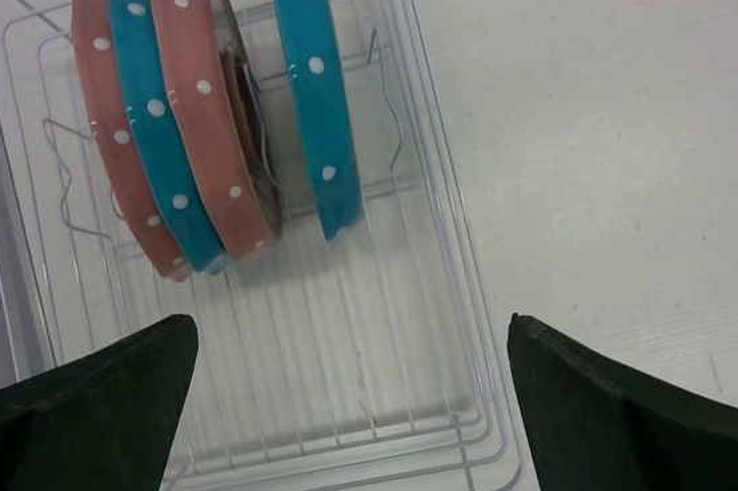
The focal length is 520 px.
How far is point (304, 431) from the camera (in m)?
0.422
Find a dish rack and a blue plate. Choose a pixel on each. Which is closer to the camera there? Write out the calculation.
Dish rack: at (341, 382), depth ≈ 42.0 cm
Blue plate: at (315, 101), depth ≈ 23.9 cm
Depths: 23.9 < 42.0
Answer: blue plate
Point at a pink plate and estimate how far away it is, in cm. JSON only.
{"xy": [208, 116], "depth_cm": 24.5}
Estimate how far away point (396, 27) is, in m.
0.422
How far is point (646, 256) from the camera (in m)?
0.394
